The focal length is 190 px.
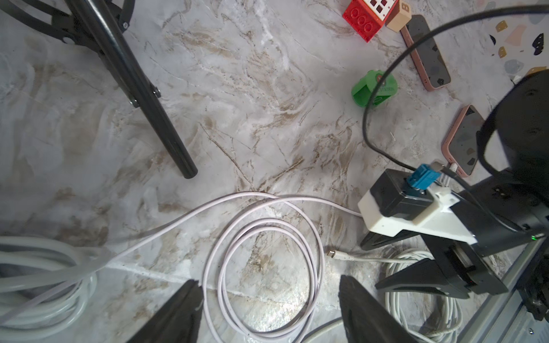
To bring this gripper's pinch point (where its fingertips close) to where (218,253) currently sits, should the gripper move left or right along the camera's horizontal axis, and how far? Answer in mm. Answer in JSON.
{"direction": "left", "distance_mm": 57}

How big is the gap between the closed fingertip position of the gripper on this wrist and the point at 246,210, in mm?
136

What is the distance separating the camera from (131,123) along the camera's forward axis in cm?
20.4

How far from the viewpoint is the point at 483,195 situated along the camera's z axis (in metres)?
0.178

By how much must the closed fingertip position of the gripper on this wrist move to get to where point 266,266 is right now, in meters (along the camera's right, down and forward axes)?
(-0.005, 0.045, 0.128)

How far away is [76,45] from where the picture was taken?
0.652ft

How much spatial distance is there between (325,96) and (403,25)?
241mm

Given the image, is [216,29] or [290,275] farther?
[216,29]

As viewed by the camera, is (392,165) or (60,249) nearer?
(60,249)

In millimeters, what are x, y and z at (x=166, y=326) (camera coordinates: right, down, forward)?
(-36, 48, 66)

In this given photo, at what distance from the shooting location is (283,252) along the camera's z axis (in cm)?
23.2

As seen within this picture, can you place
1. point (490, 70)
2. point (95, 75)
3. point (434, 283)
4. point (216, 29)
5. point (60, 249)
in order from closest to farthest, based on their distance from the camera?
1. point (60, 249)
2. point (434, 283)
3. point (95, 75)
4. point (216, 29)
5. point (490, 70)

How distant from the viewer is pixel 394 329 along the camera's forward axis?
62 millimetres

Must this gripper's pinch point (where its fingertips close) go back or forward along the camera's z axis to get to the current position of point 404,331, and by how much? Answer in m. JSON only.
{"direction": "back", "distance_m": 0.033}

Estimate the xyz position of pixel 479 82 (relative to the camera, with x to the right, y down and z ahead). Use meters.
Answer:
(0.489, -0.211, 0.452)

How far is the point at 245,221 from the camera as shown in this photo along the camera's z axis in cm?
22.4

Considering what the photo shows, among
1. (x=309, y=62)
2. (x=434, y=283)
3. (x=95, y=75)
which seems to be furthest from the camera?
(x=309, y=62)

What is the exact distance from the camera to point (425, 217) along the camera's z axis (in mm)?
150

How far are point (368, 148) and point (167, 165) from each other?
28.5cm

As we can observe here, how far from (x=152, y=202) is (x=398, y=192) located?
0.223m

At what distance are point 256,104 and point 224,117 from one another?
48 millimetres

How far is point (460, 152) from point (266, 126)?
0.382 metres

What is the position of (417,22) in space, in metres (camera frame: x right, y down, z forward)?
(0.297, -0.296, 0.391)

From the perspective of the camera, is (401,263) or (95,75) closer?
(95,75)

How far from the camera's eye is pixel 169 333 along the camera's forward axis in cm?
6.6

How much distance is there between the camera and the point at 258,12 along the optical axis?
0.284 metres

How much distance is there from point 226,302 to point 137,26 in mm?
306
